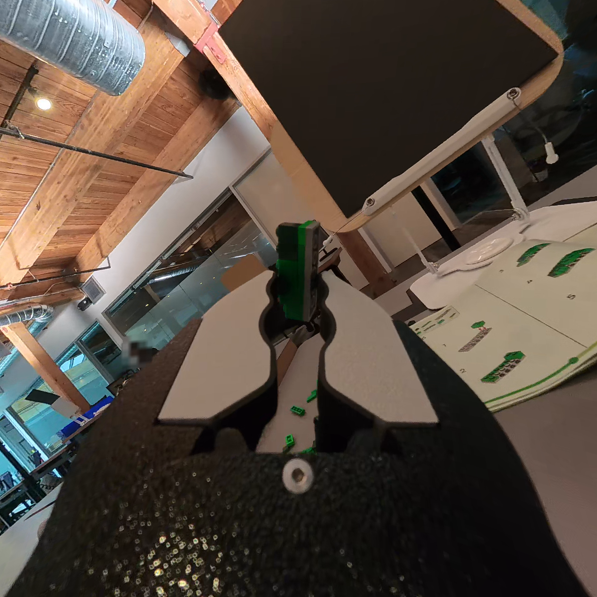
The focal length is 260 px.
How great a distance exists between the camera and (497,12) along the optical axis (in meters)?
0.32

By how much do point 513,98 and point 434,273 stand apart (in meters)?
0.23

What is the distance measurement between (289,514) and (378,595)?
16 mm

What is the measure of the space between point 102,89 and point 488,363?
2649 mm

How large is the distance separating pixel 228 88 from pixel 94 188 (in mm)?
2295

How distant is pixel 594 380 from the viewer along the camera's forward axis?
15.6 centimetres

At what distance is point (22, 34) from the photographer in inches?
50.45

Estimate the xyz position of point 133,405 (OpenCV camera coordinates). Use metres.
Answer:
(-0.041, 0.027, 0.066)

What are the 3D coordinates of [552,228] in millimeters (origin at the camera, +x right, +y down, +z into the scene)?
(319, -89, 334)

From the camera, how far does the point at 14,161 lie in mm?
2643

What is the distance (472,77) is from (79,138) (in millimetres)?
3833

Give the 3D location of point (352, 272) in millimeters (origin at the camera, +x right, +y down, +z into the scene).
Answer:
(783, -389, 3849)

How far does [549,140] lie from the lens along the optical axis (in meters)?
2.20

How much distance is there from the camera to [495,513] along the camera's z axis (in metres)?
0.05

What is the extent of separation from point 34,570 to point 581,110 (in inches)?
140.03

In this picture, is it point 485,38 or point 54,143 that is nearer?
point 485,38

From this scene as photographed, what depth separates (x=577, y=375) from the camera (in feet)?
0.54

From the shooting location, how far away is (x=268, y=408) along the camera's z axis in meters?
0.07

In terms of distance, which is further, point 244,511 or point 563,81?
point 563,81

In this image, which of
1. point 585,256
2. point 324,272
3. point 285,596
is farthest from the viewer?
point 585,256

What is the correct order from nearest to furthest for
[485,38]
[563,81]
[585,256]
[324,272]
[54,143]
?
[324,272], [585,256], [485,38], [54,143], [563,81]

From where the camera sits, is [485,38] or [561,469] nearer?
[561,469]

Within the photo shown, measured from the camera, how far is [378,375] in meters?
0.07
